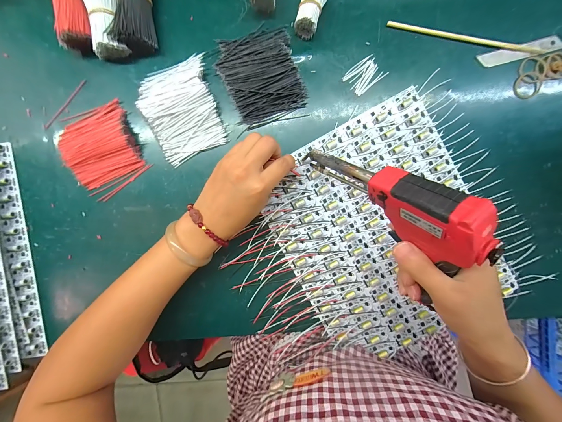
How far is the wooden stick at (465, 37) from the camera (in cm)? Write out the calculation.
Edge pixels: (386, 24), (544, 52)
Real size ≈ 19.6 cm
Apparent size = √((544 − 386)² + (52 − 24)²) = 160 px
Focal length ≈ 240 px
Depth = focal length × real size ÷ apparent size = 240 × 19.6 ÷ 160 = 29.4 cm
